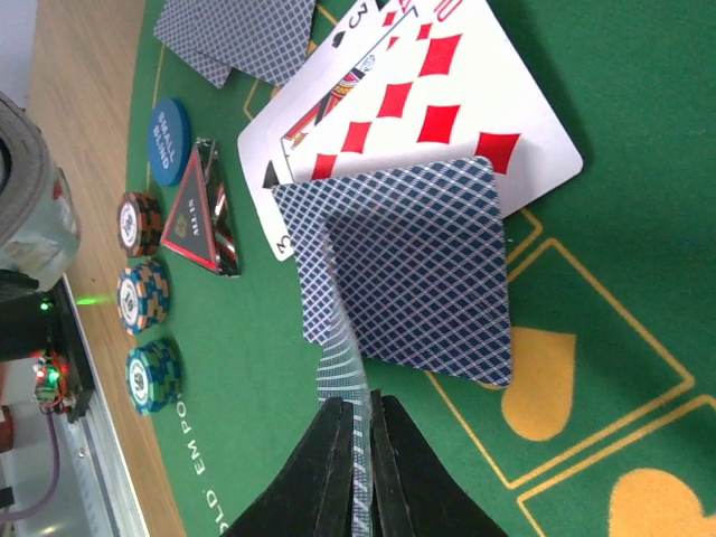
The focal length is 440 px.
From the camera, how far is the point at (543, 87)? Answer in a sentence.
The point at (543, 87) has a depth from the camera of 10.7 cm.

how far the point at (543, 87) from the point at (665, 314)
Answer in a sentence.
The distance separating the point at (543, 87) and the point at (665, 314) is roughly 6.0 cm.

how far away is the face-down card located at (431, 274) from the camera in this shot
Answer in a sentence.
Looking through the camera, the face-down card located at (431, 274) is about 12.3 cm away.

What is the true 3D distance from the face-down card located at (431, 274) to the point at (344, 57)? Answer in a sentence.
The estimated distance from the point at (344, 57) to the face-down card located at (431, 274) is 8.1 cm.

